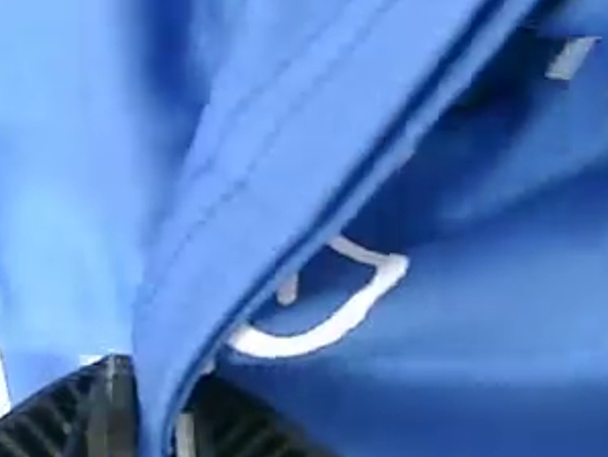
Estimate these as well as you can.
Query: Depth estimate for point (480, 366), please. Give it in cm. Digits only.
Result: 15.6
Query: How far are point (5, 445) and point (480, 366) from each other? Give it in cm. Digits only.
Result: 8.1
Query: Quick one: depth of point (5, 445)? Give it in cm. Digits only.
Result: 10.3
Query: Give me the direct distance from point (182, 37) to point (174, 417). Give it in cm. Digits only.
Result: 6.1
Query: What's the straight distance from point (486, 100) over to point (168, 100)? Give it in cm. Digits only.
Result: 5.0
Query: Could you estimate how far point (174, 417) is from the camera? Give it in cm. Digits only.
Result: 12.2
